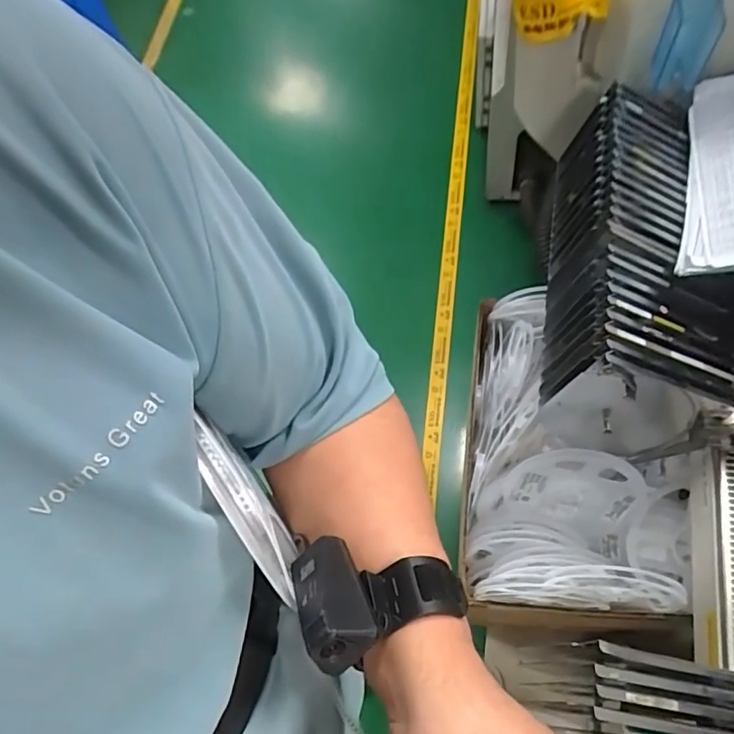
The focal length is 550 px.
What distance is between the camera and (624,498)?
2.088ft

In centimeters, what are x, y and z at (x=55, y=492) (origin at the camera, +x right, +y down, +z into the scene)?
(-10.4, 4.6, 19.7)

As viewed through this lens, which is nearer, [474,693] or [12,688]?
[12,688]

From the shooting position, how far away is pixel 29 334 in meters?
0.19

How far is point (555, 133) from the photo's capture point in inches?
32.25

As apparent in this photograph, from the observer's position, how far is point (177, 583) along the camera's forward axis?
22.7 cm

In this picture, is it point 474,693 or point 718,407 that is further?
point 718,407

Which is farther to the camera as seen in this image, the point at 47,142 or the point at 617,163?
the point at 617,163

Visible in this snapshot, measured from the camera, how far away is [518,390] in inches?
32.97

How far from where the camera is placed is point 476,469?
773 millimetres

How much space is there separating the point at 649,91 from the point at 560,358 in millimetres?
357

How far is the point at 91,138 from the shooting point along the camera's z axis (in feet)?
0.69

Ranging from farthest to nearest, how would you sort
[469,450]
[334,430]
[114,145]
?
[469,450] > [334,430] > [114,145]

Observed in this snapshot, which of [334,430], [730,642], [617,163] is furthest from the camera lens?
[617,163]

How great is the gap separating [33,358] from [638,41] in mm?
785

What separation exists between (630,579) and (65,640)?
1.890 ft

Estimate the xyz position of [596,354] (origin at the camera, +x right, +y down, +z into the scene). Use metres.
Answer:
(0.232, -0.009, 0.532)

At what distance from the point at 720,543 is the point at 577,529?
0.18 meters

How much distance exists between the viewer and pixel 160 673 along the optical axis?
0.23 m

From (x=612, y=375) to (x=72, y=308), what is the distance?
0.48 metres

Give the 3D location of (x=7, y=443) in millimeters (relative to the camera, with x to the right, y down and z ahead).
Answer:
(-111, 27, 188)

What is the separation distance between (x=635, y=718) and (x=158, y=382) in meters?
0.41

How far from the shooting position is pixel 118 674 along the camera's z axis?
0.716 ft
